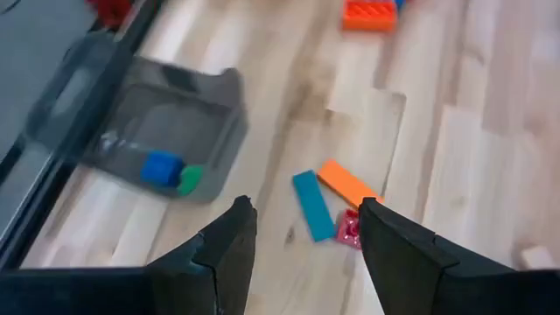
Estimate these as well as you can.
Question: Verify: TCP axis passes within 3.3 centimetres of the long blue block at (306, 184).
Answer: No

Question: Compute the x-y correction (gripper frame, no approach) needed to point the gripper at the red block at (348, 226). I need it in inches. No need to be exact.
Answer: Right 2 inches; down 4 inches

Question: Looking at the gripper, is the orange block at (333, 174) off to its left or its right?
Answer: Right

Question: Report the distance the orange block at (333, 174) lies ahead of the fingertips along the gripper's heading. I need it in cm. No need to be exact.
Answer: 18 centimetres

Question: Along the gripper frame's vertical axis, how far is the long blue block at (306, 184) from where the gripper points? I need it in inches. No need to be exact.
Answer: Down 3 inches

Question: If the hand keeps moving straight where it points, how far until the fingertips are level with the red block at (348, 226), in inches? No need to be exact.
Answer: 6 inches

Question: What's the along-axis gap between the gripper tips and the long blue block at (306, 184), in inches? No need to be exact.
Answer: 7 inches

